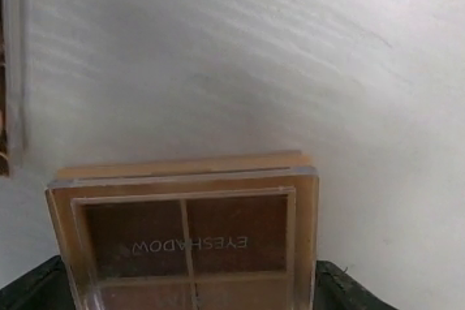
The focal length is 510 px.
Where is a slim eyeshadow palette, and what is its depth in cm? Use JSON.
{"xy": [188, 254], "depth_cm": 13.2}
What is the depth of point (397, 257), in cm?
15.4
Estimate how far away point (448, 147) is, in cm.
13.5
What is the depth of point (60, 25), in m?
0.12
